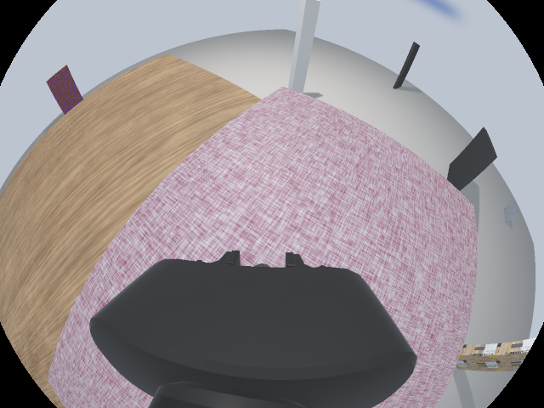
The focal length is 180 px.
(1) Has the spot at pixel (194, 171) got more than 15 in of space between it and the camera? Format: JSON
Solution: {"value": false}
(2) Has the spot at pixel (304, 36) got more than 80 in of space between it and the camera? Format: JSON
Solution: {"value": false}
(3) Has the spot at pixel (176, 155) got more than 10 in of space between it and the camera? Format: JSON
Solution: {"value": false}
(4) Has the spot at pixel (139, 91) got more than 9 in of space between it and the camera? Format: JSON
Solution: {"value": true}
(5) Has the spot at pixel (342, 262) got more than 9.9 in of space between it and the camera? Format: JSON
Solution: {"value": false}
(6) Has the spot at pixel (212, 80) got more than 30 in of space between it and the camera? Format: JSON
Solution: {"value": false}
